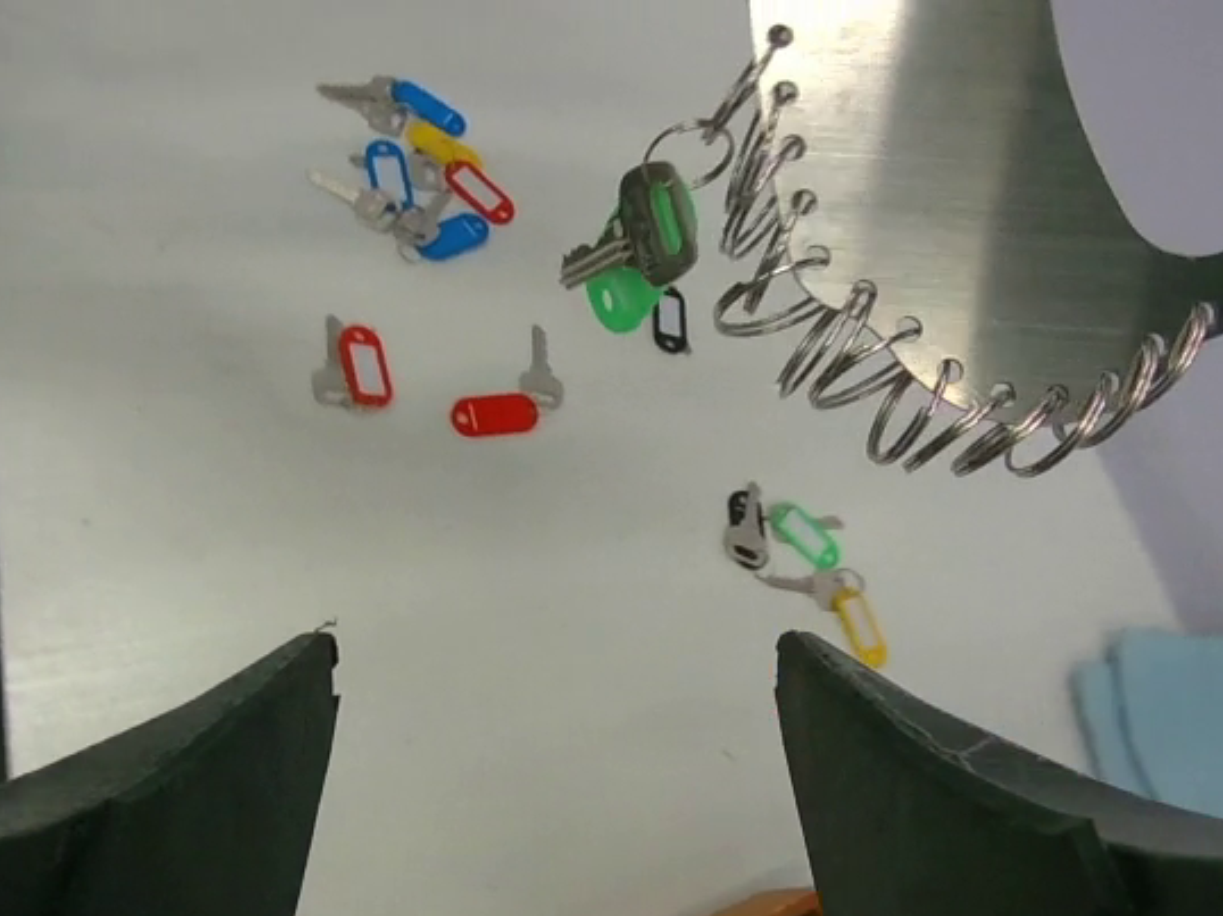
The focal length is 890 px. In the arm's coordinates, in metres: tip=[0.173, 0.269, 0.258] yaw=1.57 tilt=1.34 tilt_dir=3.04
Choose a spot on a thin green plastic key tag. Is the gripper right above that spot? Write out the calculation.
Thin green plastic key tag: pixel (803, 533)
Going straight down, the gripper lands at: (314, 828)
Offset right in the picture ≈ 0.254 m
Offset up in the picture ≈ 0.176 m
Picture right, in the arm's axes = (cos(yaw), sin(yaw)) = (cos(1.57), sin(1.57)) = (0.001, 1.000)
Picture up, in the arm's axes = (-sin(yaw), cos(yaw)) = (-1.000, 0.001)
Move = offset right × picture right + offset up × picture up = 0.254 × (0.001, 1.000) + 0.176 × (-1.000, 0.001) = (-0.176, 0.254) m
Target = tip + move = (0.173, 0.269) + (-0.176, 0.254) = (-0.003, 0.523) m
Distance to move = √((-0.176)² + 0.254²) = 0.309 m
Lined up (within 0.02 m)? 0.309 ≥ 0.02, so no
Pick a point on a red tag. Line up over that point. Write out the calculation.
Red tag: pixel (364, 357)
Going straight down, the gripper lands at: (314, 828)
Offset right in the picture ≈ -0.002 m
Offset up in the picture ≈ 0.229 m
Picture right, in the arm's axes = (cos(yaw), sin(yaw)) = (cos(1.57), sin(1.57)) = (0.001, 1.000)
Picture up, in the arm's axes = (-sin(yaw), cos(yaw)) = (-1.000, 0.001)
Move = offset right × picture right + offset up × picture up = -0.002 × (0.001, 1.000) + 0.229 × (-1.000, 0.001) = (-0.229, -0.002) m
Target = tip + move = (0.173, 0.269) + (-0.229, -0.002) = (-0.056, 0.267) m
Distance to move = √((-0.229)² + (-0.002)²) = 0.229 m
Lined up to begin with (within 0.02 m)? 0.229 ≥ 0.02, so no
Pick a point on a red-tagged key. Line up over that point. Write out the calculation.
Red-tagged key: pixel (469, 182)
Going straight down, the gripper lands at: (314, 828)
Offset right in the picture ≈ 0.045 m
Offset up in the picture ≈ 0.367 m
Picture right, in the arm's axes = (cos(yaw), sin(yaw)) = (cos(1.57), sin(1.57)) = (0.001, 1.000)
Picture up, in the arm's axes = (-sin(yaw), cos(yaw)) = (-1.000, 0.001)
Move = offset right × picture right + offset up × picture up = 0.045 × (0.001, 1.000) + 0.367 × (-1.000, 0.001) = (-0.367, 0.045) m
Target = tip + move = (0.173, 0.269) + (-0.367, 0.045) = (-0.194, 0.314) m
Distance to move = √((-0.367)² + 0.045²) = 0.370 m
Lined up to begin with (within 0.02 m)? 0.370 ≥ 0.02, so no
